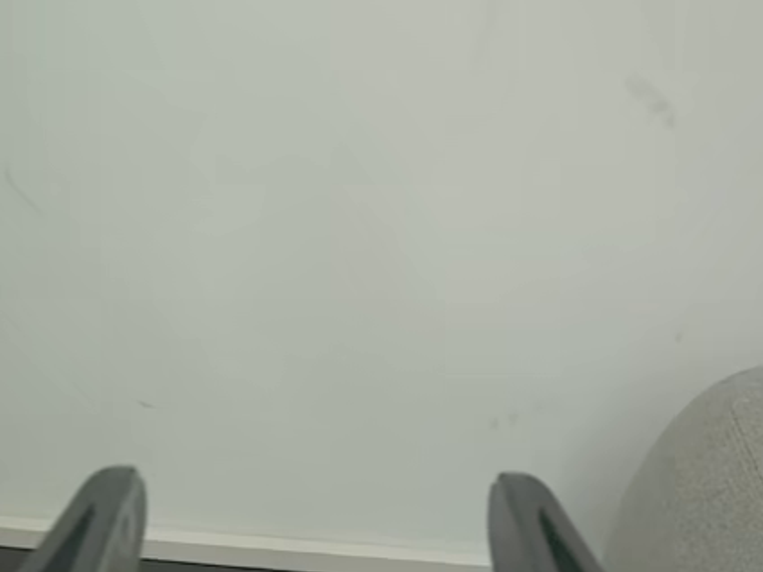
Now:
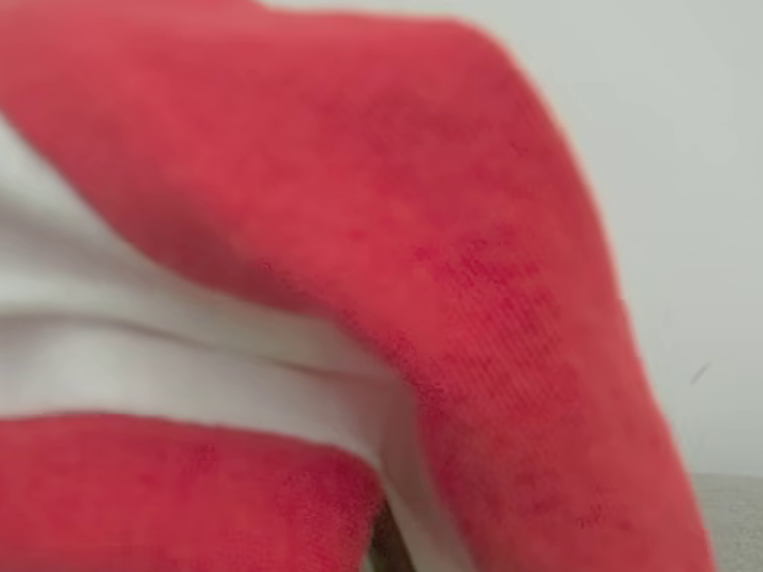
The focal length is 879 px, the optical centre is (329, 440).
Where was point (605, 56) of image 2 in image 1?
out of view
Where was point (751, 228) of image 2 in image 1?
out of view
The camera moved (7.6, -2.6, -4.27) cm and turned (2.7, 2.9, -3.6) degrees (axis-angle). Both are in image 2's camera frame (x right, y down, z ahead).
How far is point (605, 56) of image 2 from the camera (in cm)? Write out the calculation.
In image 1: out of view, so can't triangulate
Estimated depth ~ 52.2 cm
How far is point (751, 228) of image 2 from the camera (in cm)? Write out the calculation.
In image 1: out of view, so can't triangulate
Estimated depth ~ 55.6 cm
